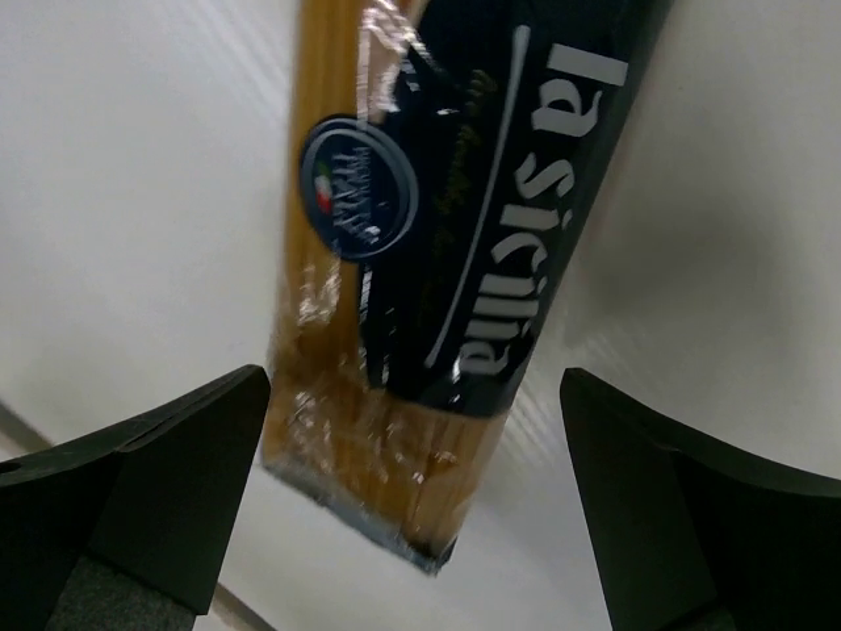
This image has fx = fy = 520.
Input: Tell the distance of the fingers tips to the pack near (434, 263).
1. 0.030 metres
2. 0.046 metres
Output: 2
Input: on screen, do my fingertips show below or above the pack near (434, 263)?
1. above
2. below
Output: 2
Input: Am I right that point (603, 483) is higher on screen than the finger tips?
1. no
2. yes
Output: 1
